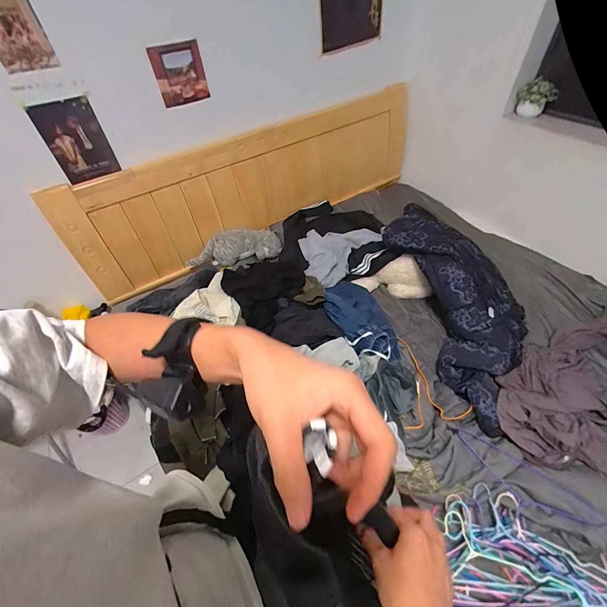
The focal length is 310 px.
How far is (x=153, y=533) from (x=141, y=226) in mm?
1276

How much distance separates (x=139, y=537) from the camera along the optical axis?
32.0 cm

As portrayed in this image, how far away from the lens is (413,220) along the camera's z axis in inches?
51.08

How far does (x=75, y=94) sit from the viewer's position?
1027 millimetres

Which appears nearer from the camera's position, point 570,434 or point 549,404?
point 570,434

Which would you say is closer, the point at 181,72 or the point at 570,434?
the point at 570,434

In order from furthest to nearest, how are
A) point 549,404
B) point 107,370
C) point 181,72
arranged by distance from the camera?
point 181,72
point 549,404
point 107,370

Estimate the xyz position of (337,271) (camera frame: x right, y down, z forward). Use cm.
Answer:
(15.4, -14.6, 138.6)

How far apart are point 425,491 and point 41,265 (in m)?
1.555

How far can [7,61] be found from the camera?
0.939 metres

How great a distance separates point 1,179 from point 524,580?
6.328 feet

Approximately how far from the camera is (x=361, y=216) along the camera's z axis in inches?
65.77

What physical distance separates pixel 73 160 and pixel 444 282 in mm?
1419

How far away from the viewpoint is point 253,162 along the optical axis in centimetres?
140.5

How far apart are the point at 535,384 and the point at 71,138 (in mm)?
1798

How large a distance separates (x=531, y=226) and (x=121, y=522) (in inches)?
89.57

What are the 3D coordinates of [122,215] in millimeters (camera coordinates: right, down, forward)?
(-750, -365, 1281)

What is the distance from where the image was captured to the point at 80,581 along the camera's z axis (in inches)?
9.25

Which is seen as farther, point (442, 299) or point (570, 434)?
point (442, 299)

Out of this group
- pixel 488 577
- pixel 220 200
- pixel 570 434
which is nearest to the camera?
pixel 488 577

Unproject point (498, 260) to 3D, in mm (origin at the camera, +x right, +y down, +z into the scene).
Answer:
(1050, -234, 1658)

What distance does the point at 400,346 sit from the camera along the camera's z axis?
1165 mm

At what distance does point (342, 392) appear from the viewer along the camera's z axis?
0.211 m
